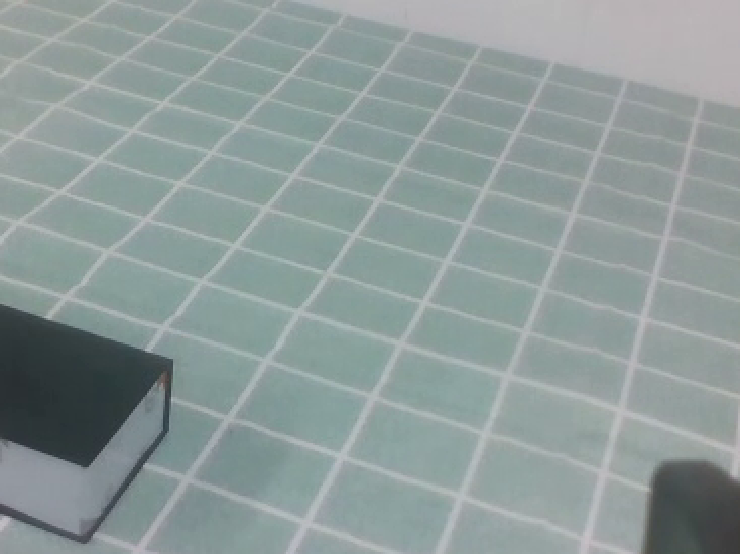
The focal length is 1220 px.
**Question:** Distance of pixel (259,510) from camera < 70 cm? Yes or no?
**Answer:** Yes.

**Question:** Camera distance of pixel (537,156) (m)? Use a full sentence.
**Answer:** Along the camera's viewing axis, pixel (537,156) is 0.750 m out.

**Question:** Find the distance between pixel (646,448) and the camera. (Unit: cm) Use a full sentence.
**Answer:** Along the camera's viewing axis, pixel (646,448) is 52.6 cm out.

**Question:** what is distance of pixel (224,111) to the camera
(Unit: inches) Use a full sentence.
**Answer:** The range from the camera to pixel (224,111) is 29.6 in.

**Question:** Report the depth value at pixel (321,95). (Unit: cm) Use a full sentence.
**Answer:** The estimated depth of pixel (321,95) from the camera is 78.7 cm.

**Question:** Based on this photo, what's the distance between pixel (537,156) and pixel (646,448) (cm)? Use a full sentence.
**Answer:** Pixel (537,156) and pixel (646,448) sit about 26.7 cm from each other.

